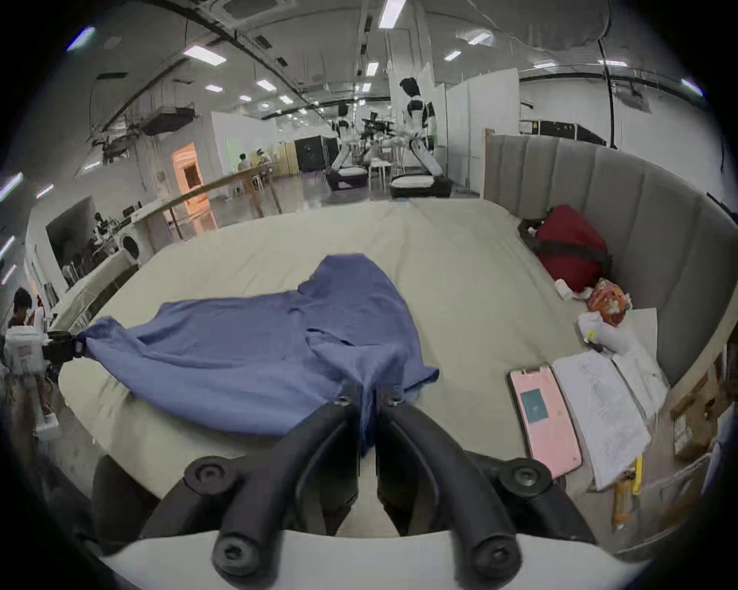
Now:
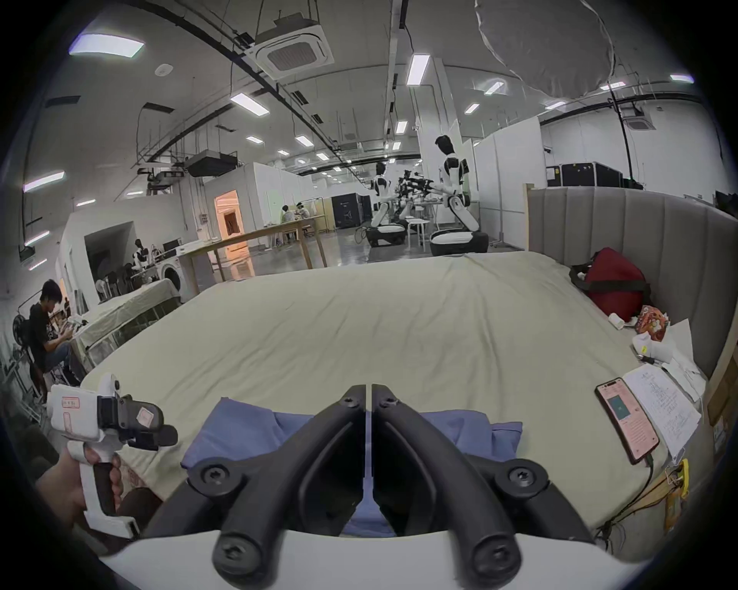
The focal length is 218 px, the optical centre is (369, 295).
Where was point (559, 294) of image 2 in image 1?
[501, 249]
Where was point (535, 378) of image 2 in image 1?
[431, 349]
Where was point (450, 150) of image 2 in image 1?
[415, 92]
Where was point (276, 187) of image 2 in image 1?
[236, 135]
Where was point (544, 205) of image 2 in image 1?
[502, 152]
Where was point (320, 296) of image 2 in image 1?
[247, 250]
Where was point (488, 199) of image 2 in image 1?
[457, 145]
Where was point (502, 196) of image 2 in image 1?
[471, 142]
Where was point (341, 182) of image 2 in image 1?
[307, 124]
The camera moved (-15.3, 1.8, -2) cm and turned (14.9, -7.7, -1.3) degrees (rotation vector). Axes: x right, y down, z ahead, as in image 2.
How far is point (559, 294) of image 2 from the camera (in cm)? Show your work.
In image 1: (501, 249)
Lens distortion: too large to triangulate
Depth ≈ 50.6 cm
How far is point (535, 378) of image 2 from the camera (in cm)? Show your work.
In image 1: (431, 349)
Lens distortion: too large to triangulate
Depth ≈ 28.1 cm
